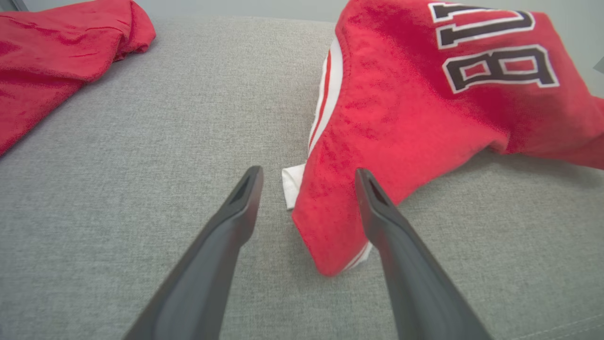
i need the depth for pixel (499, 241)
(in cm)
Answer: 15.3
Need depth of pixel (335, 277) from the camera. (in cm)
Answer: 13.0
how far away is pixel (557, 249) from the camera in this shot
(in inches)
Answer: 6.1
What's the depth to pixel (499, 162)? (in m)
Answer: 0.189
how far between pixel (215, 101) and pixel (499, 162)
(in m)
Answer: 0.247
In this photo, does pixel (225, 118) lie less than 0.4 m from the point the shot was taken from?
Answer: yes
